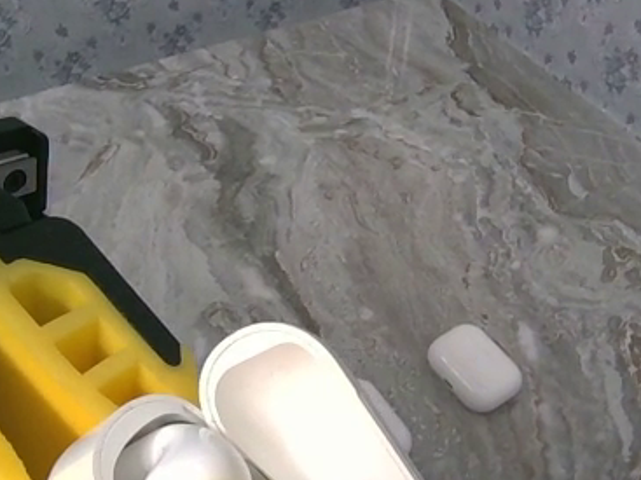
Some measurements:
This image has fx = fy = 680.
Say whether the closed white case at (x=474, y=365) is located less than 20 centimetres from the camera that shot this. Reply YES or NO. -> NO
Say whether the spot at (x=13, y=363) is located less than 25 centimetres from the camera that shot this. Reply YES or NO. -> YES
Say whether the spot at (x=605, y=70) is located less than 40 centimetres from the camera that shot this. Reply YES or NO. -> NO
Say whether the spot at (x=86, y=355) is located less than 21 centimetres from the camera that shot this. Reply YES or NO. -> YES
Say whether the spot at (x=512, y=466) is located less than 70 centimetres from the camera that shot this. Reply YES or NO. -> YES
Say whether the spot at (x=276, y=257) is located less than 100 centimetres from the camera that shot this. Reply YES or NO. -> YES
